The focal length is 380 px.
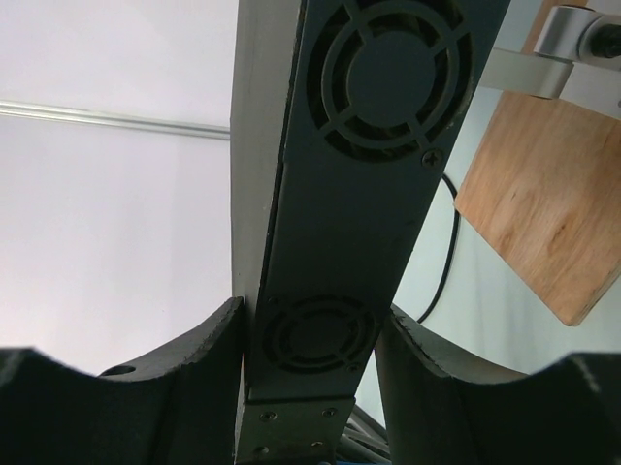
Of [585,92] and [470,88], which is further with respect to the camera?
[585,92]

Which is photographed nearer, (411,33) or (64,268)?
(411,33)

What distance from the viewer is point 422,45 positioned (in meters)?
0.077

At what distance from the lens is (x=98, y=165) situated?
986mm

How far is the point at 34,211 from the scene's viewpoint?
0.936 meters

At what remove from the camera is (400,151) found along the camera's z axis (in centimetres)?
8.9

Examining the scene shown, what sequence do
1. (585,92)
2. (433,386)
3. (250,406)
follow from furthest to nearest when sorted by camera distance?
(585,92)
(250,406)
(433,386)

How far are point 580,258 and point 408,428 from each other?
13.17 inches

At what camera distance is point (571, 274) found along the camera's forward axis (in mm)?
345

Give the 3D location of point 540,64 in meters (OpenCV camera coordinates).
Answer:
(0.177, -0.134, 0.293)

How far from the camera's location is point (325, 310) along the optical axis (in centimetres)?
11.4

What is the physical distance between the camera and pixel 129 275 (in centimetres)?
97.7

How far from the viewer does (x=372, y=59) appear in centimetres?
7.6

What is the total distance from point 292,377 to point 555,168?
0.358m

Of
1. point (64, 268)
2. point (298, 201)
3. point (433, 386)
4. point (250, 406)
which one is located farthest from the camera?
point (64, 268)

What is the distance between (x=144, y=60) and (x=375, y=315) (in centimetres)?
83.3

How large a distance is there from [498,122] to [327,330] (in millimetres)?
421

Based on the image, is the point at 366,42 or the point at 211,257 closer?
the point at 366,42

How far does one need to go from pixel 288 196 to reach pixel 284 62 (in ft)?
0.097

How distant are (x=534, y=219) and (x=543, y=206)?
1.7cm

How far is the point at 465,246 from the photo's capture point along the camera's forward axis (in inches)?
20.10

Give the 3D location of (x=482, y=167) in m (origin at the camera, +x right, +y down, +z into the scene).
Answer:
(0.208, -0.084, 0.468)

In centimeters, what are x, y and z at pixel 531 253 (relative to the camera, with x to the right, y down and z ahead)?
(22.4, 1.9, 39.0)
